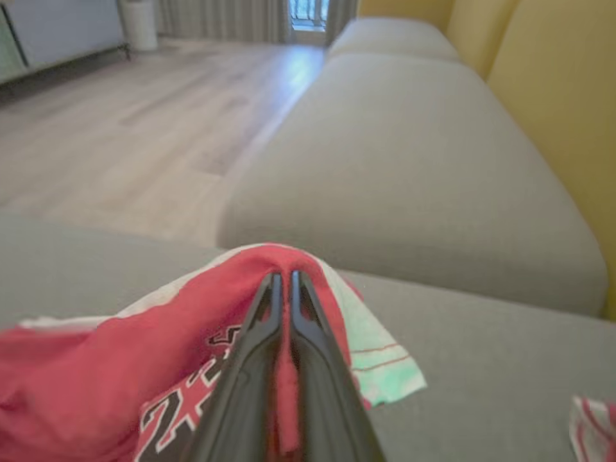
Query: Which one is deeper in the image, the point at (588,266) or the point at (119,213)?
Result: the point at (119,213)
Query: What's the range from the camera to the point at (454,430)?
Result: about 20.5 cm
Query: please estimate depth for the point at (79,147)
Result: about 131.9 cm
